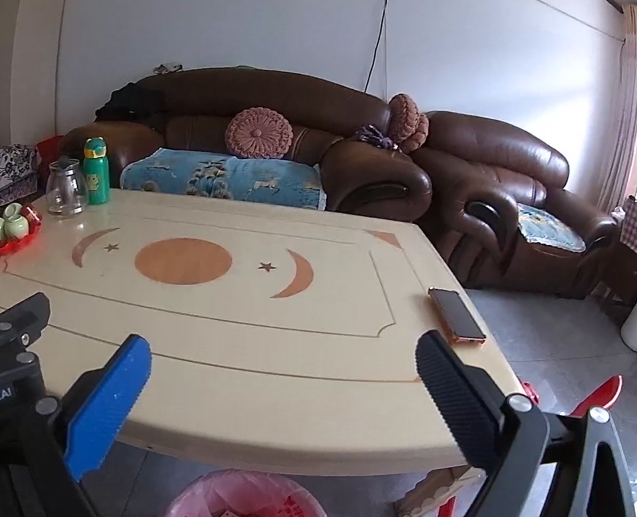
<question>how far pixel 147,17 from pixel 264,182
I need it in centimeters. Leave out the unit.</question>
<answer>171.5</answer>
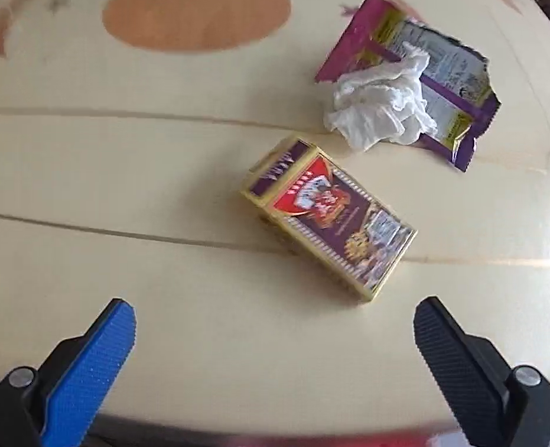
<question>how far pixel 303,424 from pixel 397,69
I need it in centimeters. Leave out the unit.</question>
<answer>25.4</answer>
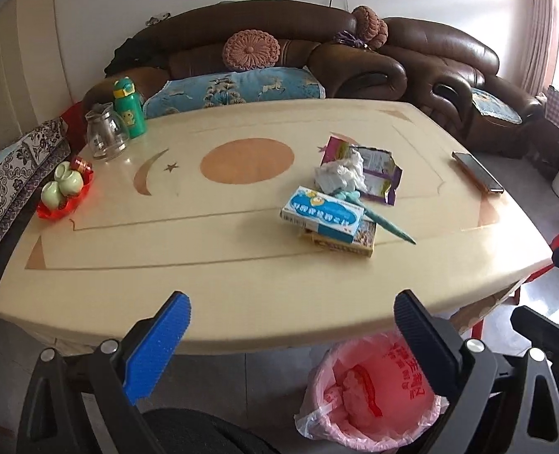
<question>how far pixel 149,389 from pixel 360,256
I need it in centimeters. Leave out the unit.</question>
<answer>33.0</answer>
